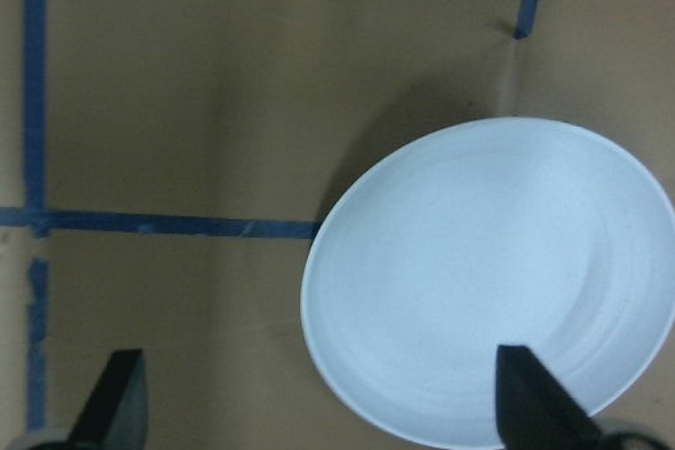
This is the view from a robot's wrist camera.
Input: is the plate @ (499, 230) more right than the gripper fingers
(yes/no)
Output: yes
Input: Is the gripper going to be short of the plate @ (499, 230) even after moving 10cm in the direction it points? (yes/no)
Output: yes
